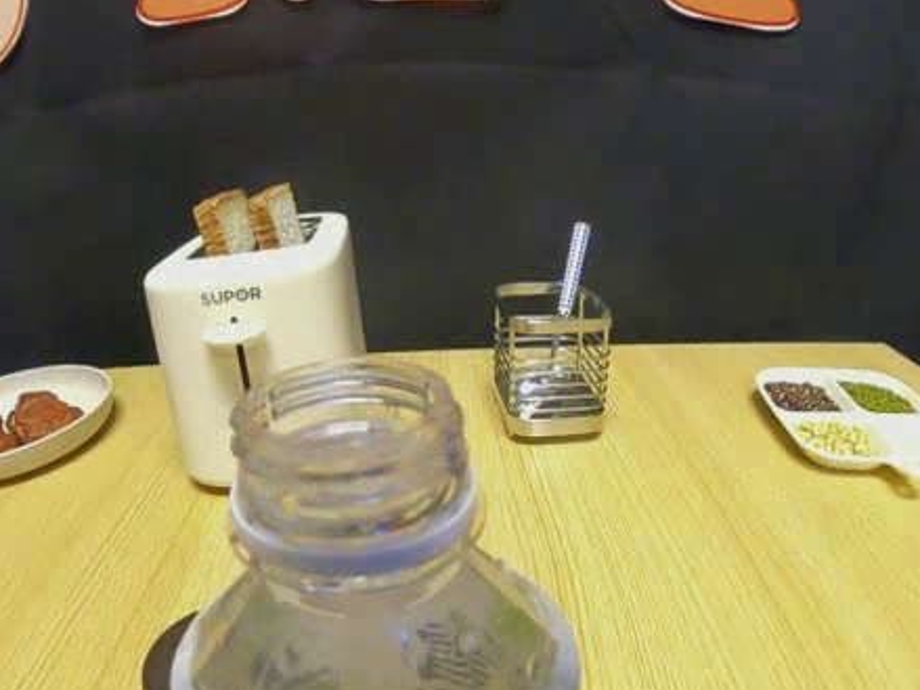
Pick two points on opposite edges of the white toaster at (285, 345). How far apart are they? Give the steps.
True size ~ 12.3 cm
Opposite edges: (163, 372), (361, 330)
Apparent size = sqrt((361 - 163)**2 + (372 - 330)**2) = 202 px
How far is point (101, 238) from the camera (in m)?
0.660
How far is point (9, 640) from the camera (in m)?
0.305
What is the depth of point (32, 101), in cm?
58.2
